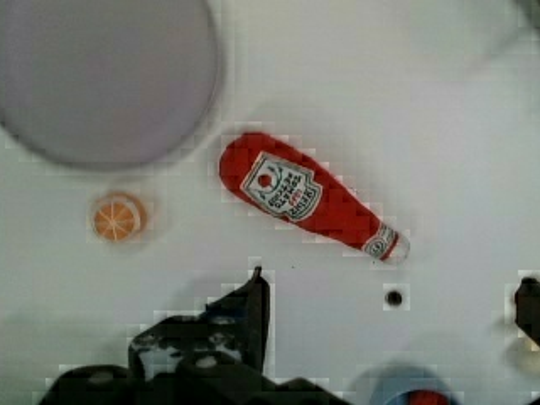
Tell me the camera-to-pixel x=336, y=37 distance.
545 millimetres
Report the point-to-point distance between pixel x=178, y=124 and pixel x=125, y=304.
193 millimetres
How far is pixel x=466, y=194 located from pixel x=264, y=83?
242 millimetres
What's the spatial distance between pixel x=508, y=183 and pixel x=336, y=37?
236 millimetres
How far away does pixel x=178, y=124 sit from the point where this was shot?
525 millimetres
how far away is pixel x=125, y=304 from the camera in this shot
542 millimetres
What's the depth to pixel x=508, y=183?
538 millimetres
